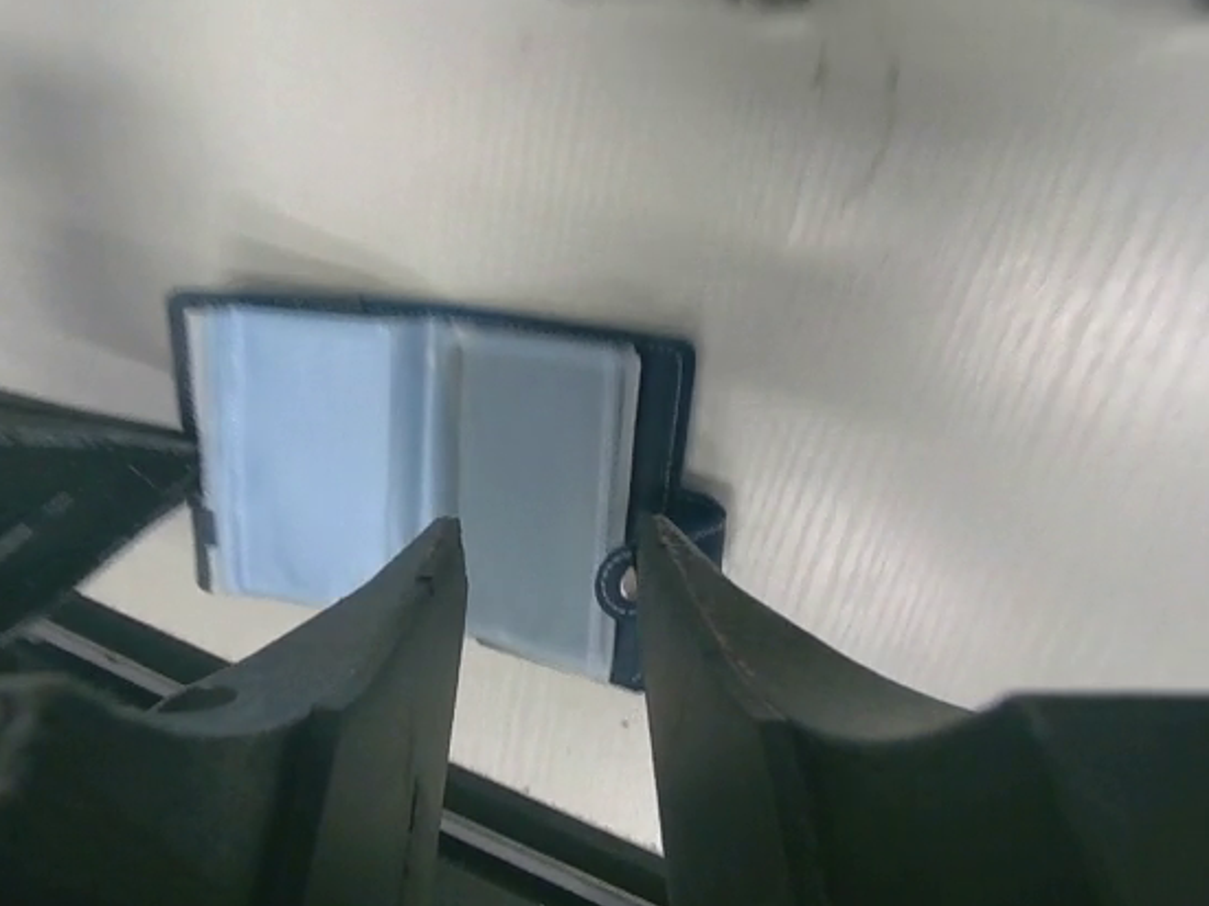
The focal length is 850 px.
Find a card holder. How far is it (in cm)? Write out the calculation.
Pixel: (387, 415)
Edge pixels: (200, 445), (723, 522)
Span in the image = √((723 − 200)² + (522 − 445)²) = 529 px
Actual span ≈ 16.2 cm
Distance from the camera = focal length × actual span ÷ span in the image = 850 × 16.2 ÷ 529 = 26.0 cm
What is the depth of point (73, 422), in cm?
23.1
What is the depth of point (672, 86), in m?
0.222
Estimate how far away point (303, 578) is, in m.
0.274
